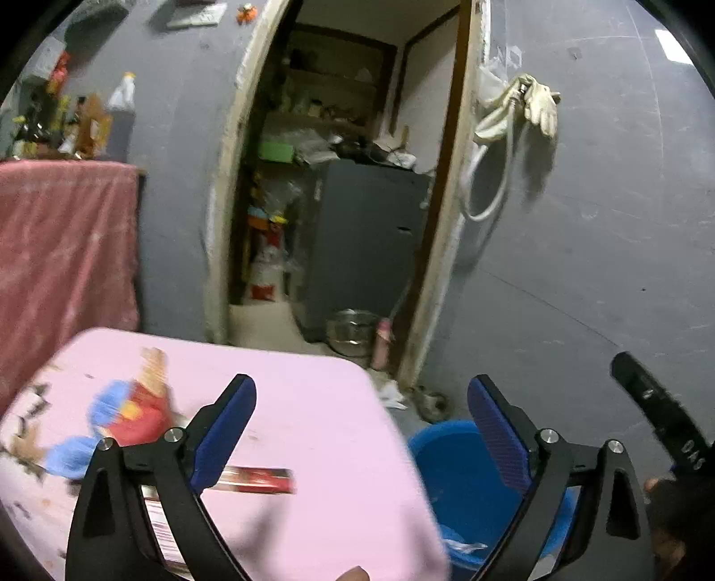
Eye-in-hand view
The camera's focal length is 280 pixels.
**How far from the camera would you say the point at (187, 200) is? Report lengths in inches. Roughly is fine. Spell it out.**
Twenty-three inches

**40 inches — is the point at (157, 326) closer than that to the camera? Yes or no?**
Yes

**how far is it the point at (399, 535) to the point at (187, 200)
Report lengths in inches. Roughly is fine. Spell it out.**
Thirty-one inches

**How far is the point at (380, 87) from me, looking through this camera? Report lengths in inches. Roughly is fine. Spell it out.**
Sixty-three inches

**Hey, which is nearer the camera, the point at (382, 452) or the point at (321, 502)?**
The point at (321, 502)

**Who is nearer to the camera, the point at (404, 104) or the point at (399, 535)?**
The point at (399, 535)

